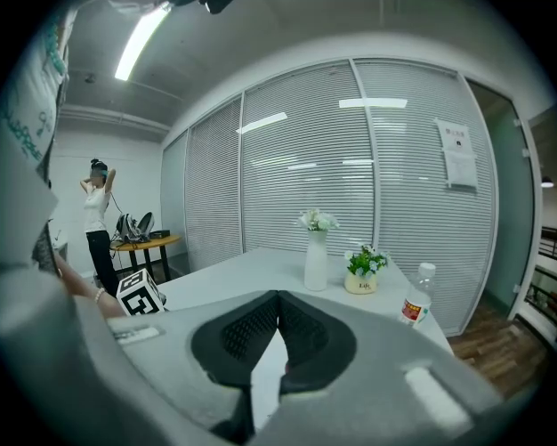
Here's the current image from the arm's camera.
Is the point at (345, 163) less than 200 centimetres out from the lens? yes
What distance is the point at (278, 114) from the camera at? Roughly 101.7 centimetres from the viewpoint.
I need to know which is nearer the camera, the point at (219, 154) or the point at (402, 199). The point at (402, 199) is nearer the lens.
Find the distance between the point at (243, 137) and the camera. Depth: 119.6 centimetres.
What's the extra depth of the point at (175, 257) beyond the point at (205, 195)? The point at (175, 257) sits 56.2 centimetres further back.
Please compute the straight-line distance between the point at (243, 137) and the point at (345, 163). 100.2 centimetres or so.
